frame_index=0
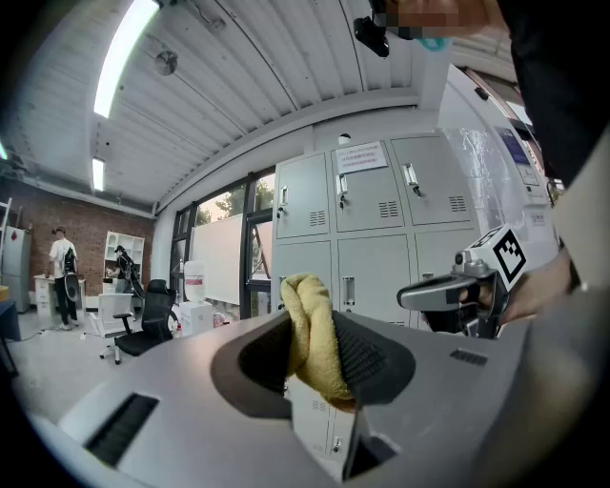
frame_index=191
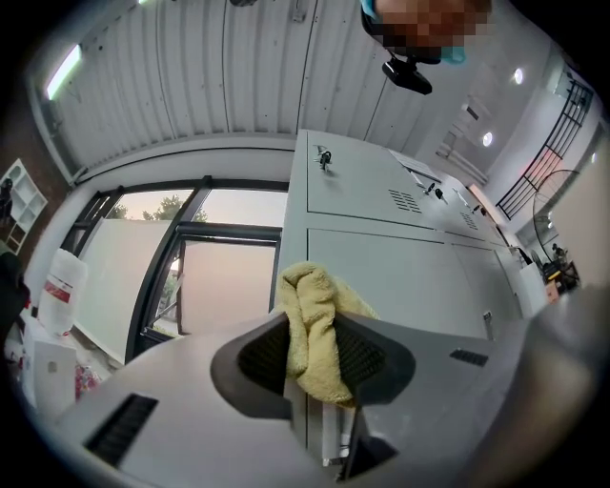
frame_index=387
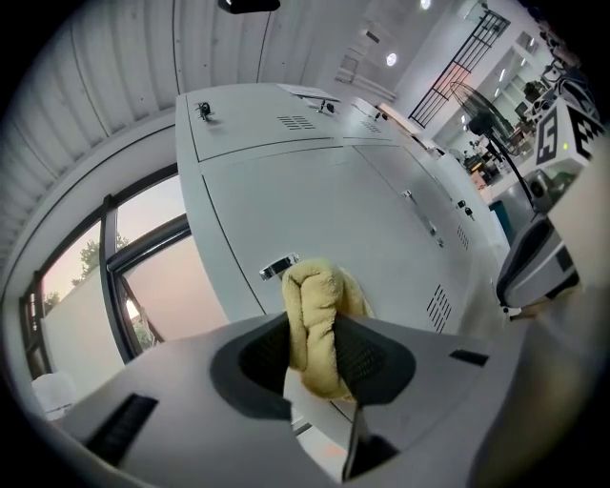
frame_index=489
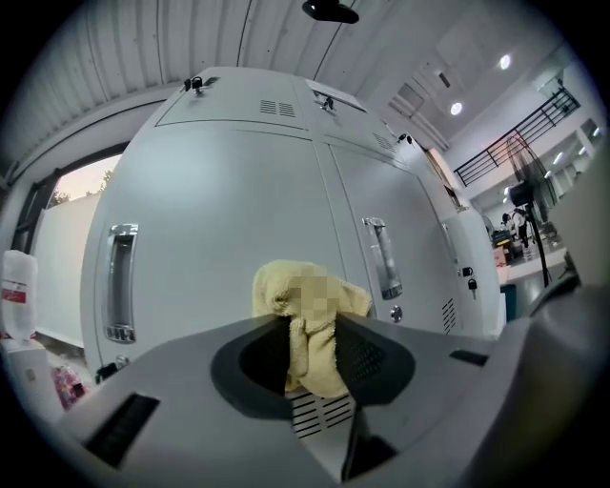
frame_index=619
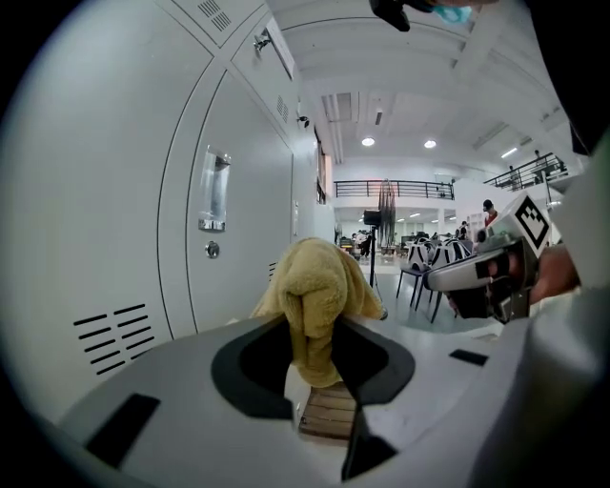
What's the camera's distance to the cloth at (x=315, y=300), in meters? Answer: 0.080
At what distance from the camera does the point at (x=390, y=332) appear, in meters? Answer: 0.057
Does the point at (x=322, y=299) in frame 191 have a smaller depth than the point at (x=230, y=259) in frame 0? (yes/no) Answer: Yes.
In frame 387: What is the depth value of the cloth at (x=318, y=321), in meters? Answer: 0.082
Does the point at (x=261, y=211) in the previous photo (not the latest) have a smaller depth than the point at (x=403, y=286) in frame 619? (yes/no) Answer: Yes.
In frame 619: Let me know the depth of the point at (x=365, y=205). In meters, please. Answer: 4.838
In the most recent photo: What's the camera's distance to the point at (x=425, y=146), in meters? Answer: 3.608
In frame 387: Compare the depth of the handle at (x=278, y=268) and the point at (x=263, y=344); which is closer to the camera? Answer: point at (x=263, y=344)
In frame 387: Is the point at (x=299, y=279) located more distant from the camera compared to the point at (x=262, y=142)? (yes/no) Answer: No.
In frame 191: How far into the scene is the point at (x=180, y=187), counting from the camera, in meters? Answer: 1.239
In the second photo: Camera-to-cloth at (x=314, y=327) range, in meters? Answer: 0.093
